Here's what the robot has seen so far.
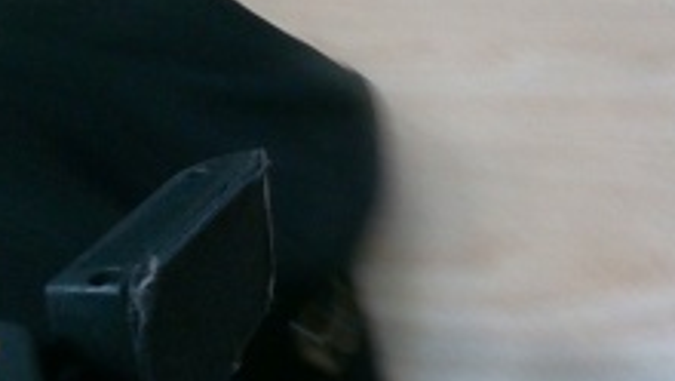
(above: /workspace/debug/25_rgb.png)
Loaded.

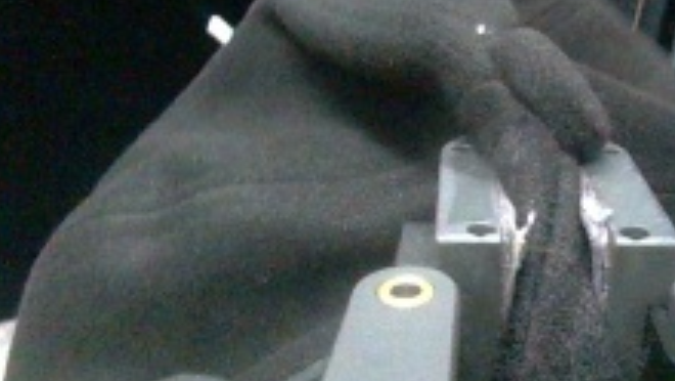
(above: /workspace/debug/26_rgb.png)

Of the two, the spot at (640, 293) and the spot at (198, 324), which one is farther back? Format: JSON {"value": "spot at (198, 324)"}
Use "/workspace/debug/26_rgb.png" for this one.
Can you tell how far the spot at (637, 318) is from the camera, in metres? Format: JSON {"value_m": 0.076}
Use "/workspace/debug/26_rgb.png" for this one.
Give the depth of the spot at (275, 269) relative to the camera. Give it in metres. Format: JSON {"value_m": 0.120}
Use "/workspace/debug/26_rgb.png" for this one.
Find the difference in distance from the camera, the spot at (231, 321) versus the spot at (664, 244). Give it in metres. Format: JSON {"value_m": 0.045}
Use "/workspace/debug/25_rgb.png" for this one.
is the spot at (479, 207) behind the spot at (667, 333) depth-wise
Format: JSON {"value": true}
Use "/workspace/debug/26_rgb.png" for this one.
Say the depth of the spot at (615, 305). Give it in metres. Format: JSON {"value_m": 0.076}
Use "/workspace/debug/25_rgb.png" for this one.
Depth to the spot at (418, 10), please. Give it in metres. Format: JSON {"value_m": 0.306}
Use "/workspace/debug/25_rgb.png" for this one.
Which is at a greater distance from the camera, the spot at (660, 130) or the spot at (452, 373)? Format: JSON {"value": "spot at (660, 130)"}
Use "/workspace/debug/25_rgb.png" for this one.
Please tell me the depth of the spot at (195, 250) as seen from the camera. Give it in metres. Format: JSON {"value_m": 0.079}
